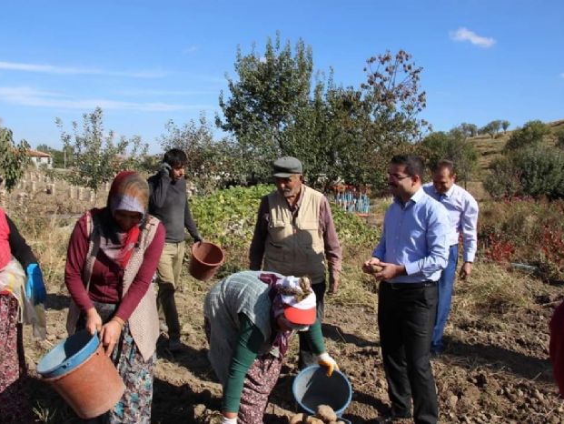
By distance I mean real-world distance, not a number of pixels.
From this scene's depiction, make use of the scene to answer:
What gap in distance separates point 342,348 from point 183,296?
2217 mm

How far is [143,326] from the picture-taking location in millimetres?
2529

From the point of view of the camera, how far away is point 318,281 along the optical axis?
363 centimetres

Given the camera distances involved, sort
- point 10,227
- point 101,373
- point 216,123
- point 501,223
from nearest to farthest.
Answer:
point 101,373, point 10,227, point 501,223, point 216,123

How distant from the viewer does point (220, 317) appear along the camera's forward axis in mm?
2578

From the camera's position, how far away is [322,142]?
12.6 metres

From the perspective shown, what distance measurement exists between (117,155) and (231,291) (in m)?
11.8

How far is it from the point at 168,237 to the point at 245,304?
218 centimetres

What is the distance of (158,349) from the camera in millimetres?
4276

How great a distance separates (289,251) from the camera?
3.56 meters

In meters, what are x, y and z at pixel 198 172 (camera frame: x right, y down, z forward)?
(-2.11, -1.00, 12.54)

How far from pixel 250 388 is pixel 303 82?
1437 centimetres

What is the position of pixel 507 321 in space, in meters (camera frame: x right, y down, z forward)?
(2.43, 1.18, 5.37)

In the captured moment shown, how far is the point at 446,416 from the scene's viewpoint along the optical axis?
3347mm

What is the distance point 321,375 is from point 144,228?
1.34 metres

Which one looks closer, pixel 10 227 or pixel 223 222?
pixel 10 227

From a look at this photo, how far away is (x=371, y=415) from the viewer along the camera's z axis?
3.39 m

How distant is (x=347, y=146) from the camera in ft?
42.3

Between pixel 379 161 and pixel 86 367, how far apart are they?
12.1m

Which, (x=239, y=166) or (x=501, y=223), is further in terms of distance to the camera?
(x=239, y=166)

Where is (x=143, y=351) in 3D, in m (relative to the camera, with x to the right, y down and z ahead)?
(-0.70, 0.70, 2.50)

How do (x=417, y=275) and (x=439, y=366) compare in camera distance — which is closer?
(x=417, y=275)

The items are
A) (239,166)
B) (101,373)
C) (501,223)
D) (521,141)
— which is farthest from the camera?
(521,141)
